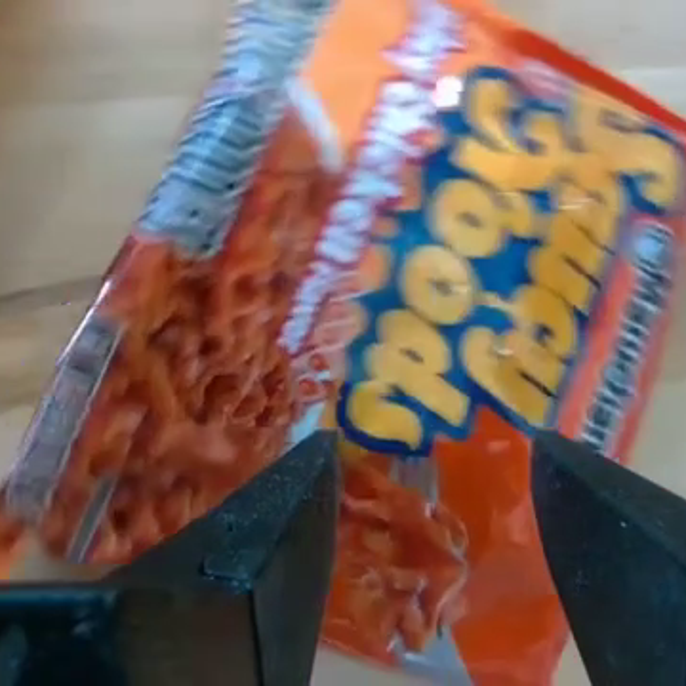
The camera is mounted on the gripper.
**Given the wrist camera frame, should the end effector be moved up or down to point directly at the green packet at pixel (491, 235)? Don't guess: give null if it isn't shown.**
null

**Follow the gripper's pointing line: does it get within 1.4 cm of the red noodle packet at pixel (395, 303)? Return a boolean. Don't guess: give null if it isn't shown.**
false

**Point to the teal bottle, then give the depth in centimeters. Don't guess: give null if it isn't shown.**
null

